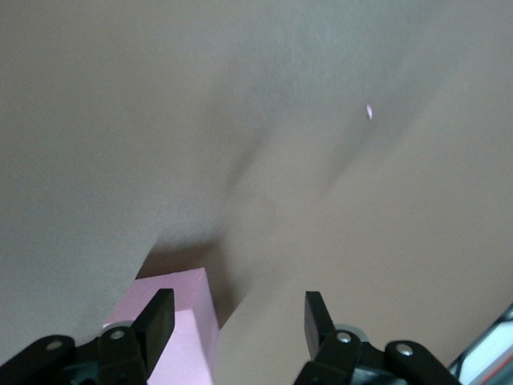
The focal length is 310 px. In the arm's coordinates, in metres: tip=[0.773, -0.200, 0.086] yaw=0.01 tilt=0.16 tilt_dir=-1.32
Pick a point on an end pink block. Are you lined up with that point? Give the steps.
End pink block: at (186, 362)
Spot straight below the gripper: (241, 246)
Offset right in the image ≈ -0.040 m
Offset up in the image ≈ -0.060 m
Image right, in the arm's axes = (cos(yaw), sin(yaw)) = (cos(0.01), sin(0.01)) = (1.000, 0.010)
Image up, in the arm's axes = (-sin(yaw), cos(yaw)) = (-0.010, 1.000)
Move = offset right · image right + offset up · image up = -0.040 · (1.000, 0.010) + (-0.060) · (-0.010, 1.000) = (-0.039, -0.060) m
New position = tip + move = (0.773, -0.200) + (-0.039, -0.060) = (0.734, -0.260) m
Distance to move = √((-0.039)² + (-0.060)²) = 0.072 m
Lined up (within 0.02 m)? 0.072 ≥ 0.02, so no
